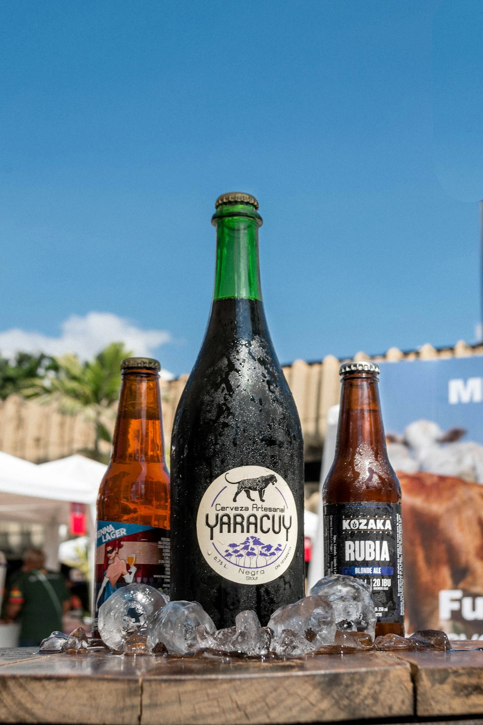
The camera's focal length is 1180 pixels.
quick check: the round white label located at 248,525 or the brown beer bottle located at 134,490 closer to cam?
the round white label
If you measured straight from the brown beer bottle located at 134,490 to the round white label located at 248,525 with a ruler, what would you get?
14.9 centimeters
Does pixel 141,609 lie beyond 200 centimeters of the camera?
no
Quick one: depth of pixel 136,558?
85.0 centimeters
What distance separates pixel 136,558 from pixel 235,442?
11.2 centimeters
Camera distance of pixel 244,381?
87.6 centimeters
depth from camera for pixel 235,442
83.1 centimeters
